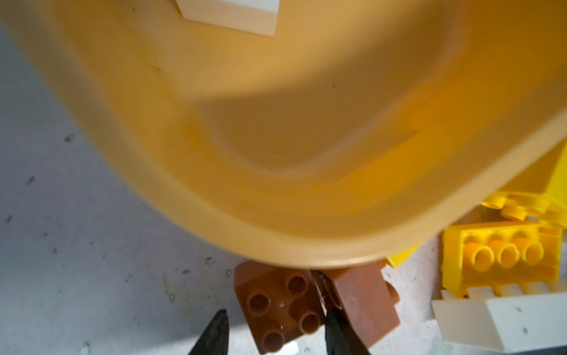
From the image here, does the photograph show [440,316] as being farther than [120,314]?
Yes

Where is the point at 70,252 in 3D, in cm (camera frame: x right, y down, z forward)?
(-9.1, 3.0, 8.9)

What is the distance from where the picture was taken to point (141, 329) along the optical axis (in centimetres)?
9.5

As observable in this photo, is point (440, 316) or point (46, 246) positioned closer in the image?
point (46, 246)

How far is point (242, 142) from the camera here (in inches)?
3.84

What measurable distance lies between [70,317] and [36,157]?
6.5 centimetres

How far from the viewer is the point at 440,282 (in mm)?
124

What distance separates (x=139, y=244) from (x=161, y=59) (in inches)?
2.90

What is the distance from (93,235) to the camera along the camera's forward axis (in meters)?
0.090

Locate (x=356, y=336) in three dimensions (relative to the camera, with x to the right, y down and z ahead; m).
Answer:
(0.025, 0.051, 0.073)

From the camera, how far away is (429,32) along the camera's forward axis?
0.114 metres

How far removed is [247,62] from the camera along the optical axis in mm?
97

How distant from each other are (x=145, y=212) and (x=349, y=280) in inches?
3.50

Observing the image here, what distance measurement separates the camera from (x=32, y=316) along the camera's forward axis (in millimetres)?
86

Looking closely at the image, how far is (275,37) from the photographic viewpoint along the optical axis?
3.92 inches

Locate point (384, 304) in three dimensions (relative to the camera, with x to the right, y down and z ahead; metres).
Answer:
(0.039, 0.046, 0.083)

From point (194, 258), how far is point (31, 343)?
0.075 meters

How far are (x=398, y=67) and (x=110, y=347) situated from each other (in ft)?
0.598

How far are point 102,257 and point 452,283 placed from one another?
17.0 centimetres

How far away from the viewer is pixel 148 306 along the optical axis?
3.74 inches
